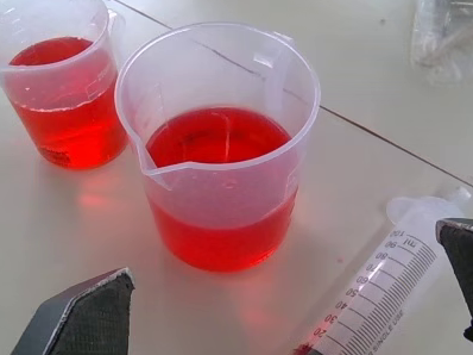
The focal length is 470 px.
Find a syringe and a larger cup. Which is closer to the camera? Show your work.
Syringe: at (370, 309), depth ≈ 24.1 cm
Larger cup: at (214, 217), depth ≈ 21.9 cm
Depths: 21.9 < 24.1
Answer: larger cup
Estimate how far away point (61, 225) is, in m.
0.277
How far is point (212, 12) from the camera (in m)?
0.390
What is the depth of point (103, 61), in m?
0.263
